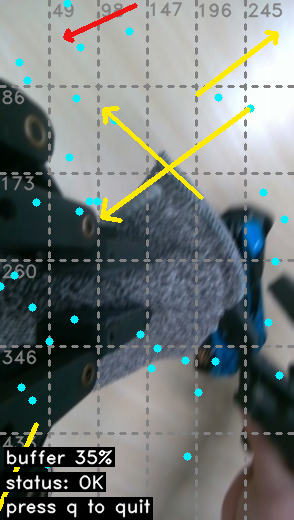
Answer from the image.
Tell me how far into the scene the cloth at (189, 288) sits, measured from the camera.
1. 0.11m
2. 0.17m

1

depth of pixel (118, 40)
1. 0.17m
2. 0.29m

1

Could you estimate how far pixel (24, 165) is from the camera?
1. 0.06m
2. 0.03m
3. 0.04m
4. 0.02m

1

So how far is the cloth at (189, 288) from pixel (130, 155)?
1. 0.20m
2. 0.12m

2

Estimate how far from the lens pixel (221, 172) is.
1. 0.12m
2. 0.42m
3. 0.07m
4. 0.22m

4

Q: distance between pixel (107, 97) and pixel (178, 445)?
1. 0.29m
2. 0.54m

1

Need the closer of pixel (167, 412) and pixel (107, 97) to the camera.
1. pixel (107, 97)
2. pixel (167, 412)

1

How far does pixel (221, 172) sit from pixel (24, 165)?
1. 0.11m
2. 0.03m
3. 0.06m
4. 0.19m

4

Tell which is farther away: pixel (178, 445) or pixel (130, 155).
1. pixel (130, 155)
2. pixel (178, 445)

2

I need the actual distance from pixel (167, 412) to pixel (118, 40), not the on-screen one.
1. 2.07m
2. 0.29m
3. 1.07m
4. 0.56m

2

